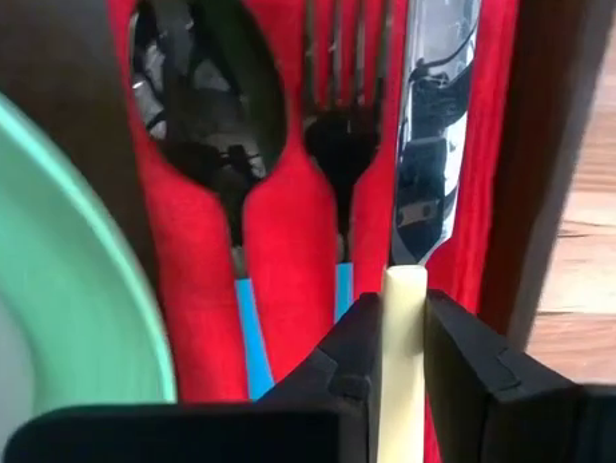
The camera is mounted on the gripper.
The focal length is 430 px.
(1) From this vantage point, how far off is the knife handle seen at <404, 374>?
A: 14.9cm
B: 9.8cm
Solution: B
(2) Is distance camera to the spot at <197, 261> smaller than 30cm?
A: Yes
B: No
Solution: A
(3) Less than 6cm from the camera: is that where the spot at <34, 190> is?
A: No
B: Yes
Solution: A
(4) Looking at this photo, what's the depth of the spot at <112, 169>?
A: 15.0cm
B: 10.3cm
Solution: A
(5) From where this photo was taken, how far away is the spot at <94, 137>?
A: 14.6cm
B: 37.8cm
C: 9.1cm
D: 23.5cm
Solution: A
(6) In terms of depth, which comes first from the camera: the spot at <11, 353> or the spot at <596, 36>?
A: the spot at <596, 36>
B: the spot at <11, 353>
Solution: A
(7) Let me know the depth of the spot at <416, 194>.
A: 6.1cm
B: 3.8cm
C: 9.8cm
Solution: C
